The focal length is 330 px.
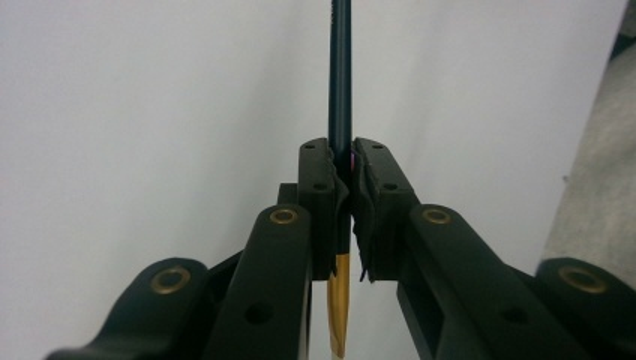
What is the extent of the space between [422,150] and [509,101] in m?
0.06

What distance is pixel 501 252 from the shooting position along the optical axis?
0.18 metres

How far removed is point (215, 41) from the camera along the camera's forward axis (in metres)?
0.20

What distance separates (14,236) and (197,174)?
11.1 cm

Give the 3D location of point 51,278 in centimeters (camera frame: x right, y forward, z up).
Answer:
(-15.1, 18.3, -5.6)

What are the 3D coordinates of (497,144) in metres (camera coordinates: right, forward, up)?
(0.104, 0.188, 0.021)

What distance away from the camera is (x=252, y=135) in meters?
0.19

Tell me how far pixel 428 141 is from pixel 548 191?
74 millimetres

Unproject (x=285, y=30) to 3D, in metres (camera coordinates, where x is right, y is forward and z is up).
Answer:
(-0.020, 0.198, 0.091)

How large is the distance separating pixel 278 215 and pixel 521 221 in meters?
0.17

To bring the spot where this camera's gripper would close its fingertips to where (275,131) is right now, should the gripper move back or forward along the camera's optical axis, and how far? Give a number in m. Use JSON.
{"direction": "forward", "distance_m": 0.083}

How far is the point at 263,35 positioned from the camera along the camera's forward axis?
0.20 m

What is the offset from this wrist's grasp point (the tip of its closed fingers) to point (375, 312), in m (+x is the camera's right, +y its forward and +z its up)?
(0.027, 0.071, -0.078)

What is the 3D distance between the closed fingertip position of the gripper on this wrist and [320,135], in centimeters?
8.5

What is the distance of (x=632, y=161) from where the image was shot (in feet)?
0.64

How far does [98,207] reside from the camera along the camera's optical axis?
7.38 inches

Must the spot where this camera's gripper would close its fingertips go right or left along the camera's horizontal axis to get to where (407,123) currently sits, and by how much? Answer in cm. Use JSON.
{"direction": "right", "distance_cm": 4.7}

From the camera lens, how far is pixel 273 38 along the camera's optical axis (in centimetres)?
19.7

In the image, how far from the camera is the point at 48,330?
180mm

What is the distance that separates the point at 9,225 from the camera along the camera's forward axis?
187 millimetres

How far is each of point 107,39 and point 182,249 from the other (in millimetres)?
137

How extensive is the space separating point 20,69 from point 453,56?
263mm
